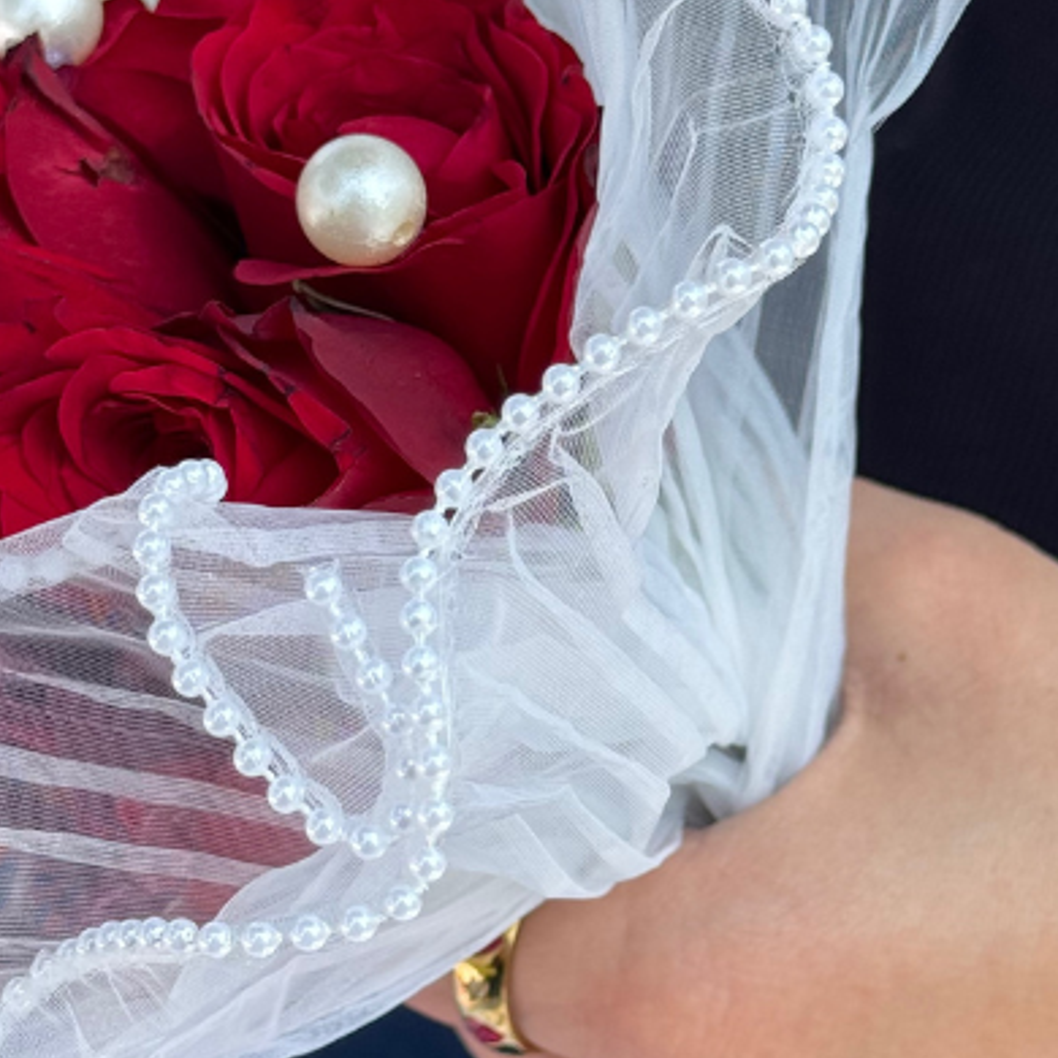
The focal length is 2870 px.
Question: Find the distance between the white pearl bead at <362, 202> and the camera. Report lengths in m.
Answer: about 0.277 m

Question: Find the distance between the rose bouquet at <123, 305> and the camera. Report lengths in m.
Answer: about 0.284 m

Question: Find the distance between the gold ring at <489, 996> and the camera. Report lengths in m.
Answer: about 0.361 m

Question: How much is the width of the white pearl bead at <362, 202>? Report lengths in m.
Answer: about 0.013 m

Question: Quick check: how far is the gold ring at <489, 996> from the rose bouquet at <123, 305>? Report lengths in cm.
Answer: about 11.2 cm

